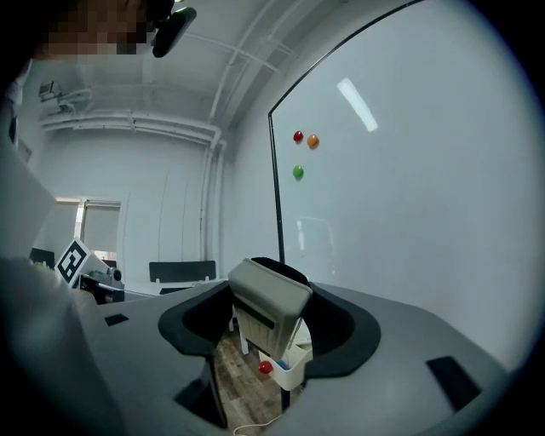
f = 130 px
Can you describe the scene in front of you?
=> I'm in a pale room with exposed pipes running along the wall and ceiling, and a big whiteboard stands to the right. My gripper is holding a greyish, blocky object. Below it I can see a wood-look floor and a small white container.
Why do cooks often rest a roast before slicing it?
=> Resting helps the meat hold on to its juices, so it stays moist when cut.
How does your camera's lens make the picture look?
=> Wide-angle, with fisheye distortion and dark corners.
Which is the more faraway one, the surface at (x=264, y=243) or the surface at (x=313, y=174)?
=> The surface at (x=264, y=243) is farther.
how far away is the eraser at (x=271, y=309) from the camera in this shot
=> About 2.4 inches.
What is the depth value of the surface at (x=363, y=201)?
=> The depth is 7.0 inches.
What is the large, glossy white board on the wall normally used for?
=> It is normally used for writing and drawing with dry-erase markers that can be wiped off.
